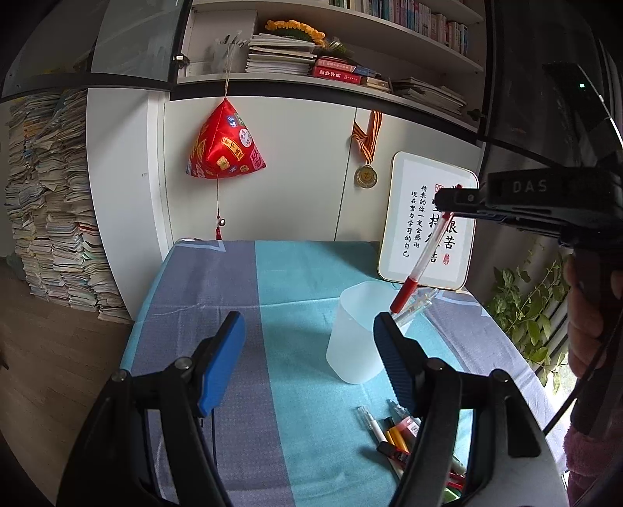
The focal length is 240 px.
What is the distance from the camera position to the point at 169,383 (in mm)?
61

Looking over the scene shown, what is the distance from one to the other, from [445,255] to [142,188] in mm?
735

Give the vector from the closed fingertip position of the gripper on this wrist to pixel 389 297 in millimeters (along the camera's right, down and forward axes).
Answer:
(83, 11, 115)

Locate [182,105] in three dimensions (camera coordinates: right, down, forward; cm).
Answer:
(-34.2, -38.9, 46.5)

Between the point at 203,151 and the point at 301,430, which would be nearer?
the point at 301,430

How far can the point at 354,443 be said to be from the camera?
0.579 feet

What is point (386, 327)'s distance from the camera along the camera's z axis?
0.321ft

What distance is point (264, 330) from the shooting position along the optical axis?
0.962 feet

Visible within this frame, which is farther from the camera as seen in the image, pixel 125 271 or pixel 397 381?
pixel 125 271

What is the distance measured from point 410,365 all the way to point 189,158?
0.63 m

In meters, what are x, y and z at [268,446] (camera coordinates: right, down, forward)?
(-0.041, 0.178, 0.166)

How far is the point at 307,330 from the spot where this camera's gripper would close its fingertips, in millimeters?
184

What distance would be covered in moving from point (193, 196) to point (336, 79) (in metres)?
0.52

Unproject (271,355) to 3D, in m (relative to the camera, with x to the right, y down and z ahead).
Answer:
(-0.049, 0.119, 0.262)

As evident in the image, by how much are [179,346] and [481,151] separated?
103.7 cm

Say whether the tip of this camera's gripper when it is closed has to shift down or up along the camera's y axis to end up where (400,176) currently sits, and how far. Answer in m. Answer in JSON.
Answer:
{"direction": "up", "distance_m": 0.177}

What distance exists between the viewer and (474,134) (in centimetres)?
65.9

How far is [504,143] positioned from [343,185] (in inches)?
23.91

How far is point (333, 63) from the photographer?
1.616 feet

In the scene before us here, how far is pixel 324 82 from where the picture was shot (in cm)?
51.9

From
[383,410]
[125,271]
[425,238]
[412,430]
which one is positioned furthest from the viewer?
[125,271]

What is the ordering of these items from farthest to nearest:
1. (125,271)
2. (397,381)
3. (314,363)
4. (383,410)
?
(125,271) > (314,363) > (383,410) > (397,381)

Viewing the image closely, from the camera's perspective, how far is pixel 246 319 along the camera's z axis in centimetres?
30.4

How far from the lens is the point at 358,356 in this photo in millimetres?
214

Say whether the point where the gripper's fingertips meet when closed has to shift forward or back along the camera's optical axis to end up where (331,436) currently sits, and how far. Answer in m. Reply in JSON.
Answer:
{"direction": "forward", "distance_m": 0.052}

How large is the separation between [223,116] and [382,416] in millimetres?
614

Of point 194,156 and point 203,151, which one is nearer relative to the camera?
point 203,151
